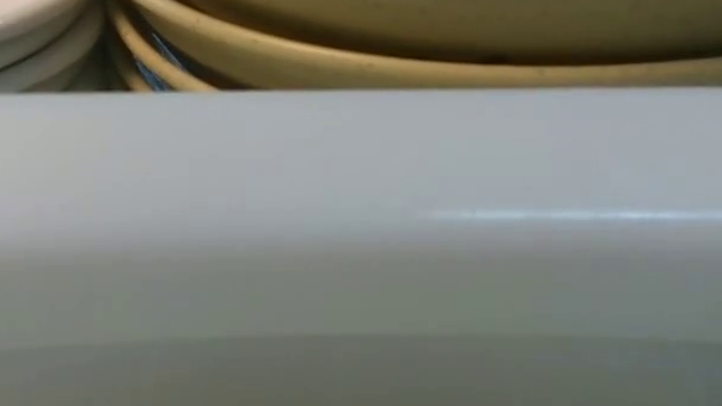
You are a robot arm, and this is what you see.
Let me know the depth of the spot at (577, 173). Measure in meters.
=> 0.139
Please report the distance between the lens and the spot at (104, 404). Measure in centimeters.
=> 15.1
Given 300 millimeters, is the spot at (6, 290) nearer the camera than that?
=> Yep.
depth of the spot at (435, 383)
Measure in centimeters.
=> 15.4
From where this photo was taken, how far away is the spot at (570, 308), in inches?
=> 5.7
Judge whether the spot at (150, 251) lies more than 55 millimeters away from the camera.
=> Yep.
